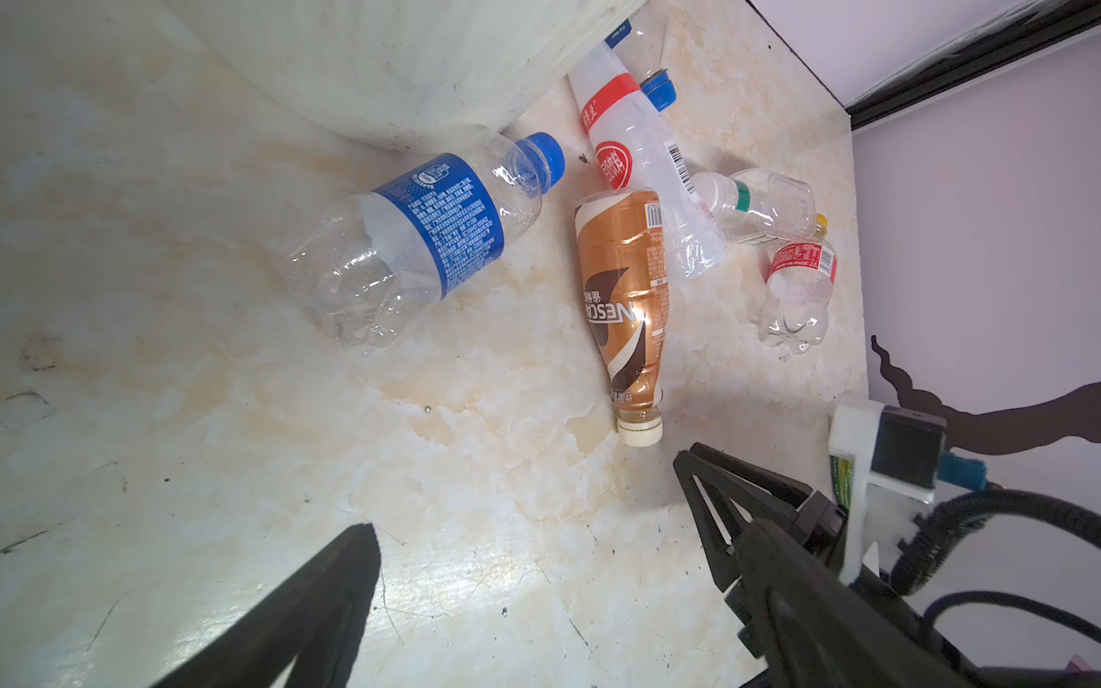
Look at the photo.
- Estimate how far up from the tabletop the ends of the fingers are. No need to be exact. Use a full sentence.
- The tool tip's height over the tabletop is 6 in.
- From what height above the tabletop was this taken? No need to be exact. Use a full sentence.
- The camera is 9 in above the tabletop.
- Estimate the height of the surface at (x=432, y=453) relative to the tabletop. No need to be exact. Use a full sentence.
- Measured up from the tabletop, the surface at (x=432, y=453) is at 0 in.
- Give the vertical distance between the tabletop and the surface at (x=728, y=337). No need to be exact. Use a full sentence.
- Measured up from the tabletop, the surface at (x=728, y=337) is at 0 in.
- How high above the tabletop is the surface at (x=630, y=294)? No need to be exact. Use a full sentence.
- Measured up from the tabletop, the surface at (x=630, y=294) is at 2 in.
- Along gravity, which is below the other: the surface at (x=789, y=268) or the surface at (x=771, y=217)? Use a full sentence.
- Of the surface at (x=789, y=268) and the surface at (x=771, y=217), the surface at (x=789, y=268) is lower.
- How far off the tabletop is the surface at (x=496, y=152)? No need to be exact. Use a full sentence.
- Measured up from the tabletop, the surface at (x=496, y=152) is at 2 in.
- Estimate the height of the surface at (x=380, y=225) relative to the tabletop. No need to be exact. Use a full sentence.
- Measured up from the tabletop, the surface at (x=380, y=225) is at 2 in.
